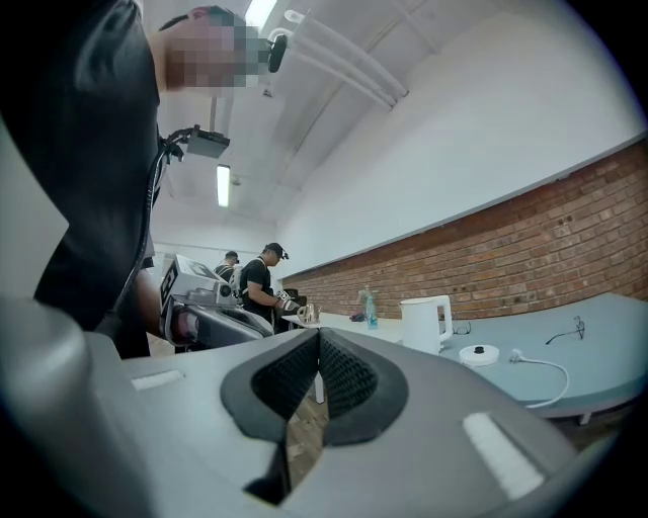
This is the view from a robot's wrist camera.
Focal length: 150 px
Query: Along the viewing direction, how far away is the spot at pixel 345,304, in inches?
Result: 69.2in
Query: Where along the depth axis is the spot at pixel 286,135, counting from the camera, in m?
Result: 1.868m
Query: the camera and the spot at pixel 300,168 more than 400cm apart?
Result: No
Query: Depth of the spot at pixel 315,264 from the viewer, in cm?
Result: 221.6cm
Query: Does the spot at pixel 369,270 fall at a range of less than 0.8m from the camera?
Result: No
